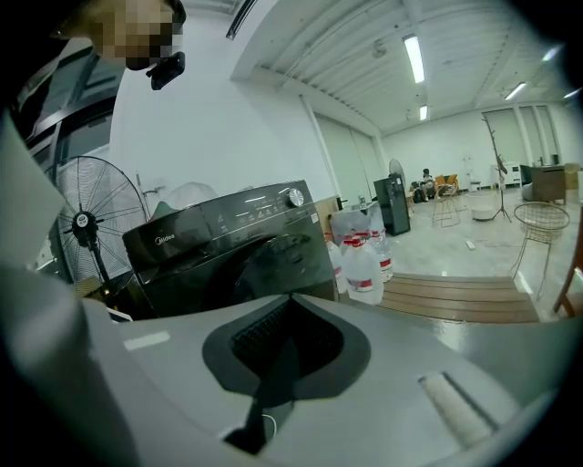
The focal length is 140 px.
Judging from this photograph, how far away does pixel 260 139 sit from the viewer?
1.242 meters

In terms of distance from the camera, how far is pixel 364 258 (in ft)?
2.728

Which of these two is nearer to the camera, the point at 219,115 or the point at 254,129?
the point at 219,115

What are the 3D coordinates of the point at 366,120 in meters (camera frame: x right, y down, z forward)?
(2.201, -3.210, 3.144)

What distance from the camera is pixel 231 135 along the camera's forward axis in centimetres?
105.6

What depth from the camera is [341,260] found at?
102.1 centimetres

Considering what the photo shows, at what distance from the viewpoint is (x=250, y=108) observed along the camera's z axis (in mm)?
1170

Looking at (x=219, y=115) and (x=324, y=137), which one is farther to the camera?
(x=324, y=137)

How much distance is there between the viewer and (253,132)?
1.192 metres

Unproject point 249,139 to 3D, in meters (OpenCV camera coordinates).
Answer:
(-0.417, -0.874, 1.161)

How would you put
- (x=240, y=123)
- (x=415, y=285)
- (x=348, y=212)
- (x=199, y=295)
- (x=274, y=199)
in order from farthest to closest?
(x=348, y=212) > (x=240, y=123) > (x=415, y=285) > (x=274, y=199) > (x=199, y=295)

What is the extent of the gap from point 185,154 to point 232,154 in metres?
0.395

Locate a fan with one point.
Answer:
[86,229]

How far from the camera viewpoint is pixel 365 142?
3.549m

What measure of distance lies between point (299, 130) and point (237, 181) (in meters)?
1.175

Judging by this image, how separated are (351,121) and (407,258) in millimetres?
3444

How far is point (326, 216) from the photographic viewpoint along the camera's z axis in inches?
67.88

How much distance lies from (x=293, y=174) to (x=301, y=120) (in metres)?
0.950

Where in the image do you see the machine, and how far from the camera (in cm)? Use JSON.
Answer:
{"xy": [227, 245], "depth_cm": 32.3}
